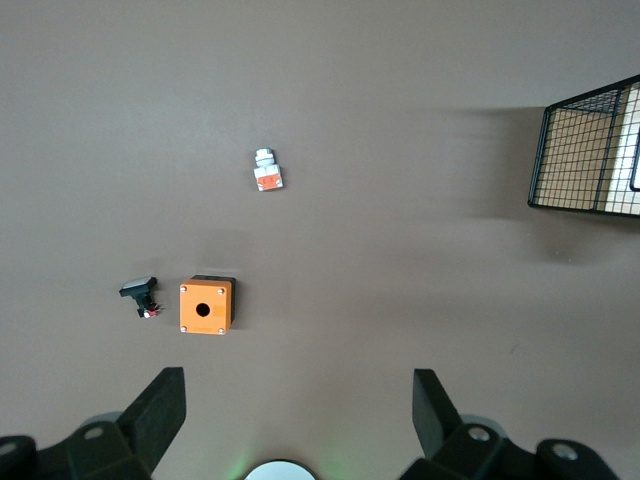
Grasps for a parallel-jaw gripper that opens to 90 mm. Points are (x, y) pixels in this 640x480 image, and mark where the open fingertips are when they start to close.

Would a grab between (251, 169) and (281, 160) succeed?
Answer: Yes

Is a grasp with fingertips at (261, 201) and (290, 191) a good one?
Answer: No

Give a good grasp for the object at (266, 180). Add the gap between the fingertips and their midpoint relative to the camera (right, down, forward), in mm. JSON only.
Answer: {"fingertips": [[250, 174], [285, 165]], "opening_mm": 57, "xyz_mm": [-87, -118, 615]}

